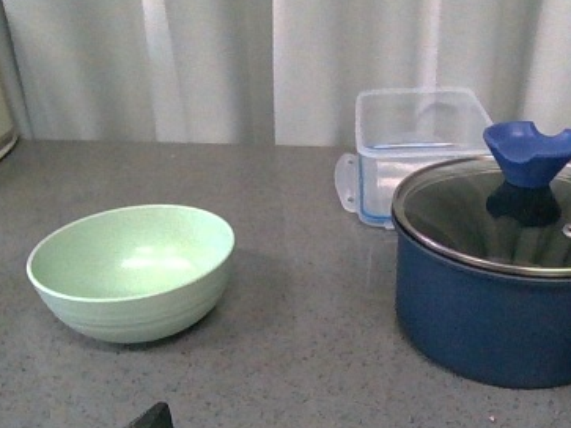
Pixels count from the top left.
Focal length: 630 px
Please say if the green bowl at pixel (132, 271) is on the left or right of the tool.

left

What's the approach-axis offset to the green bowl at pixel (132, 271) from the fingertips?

0.346 metres

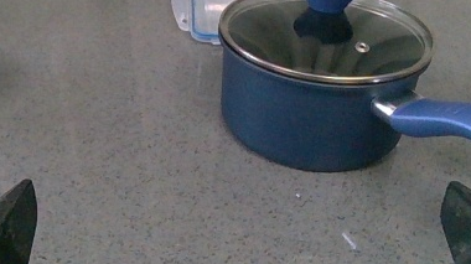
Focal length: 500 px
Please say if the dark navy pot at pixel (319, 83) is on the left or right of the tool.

right

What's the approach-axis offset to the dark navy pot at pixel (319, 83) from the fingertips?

0.219 metres

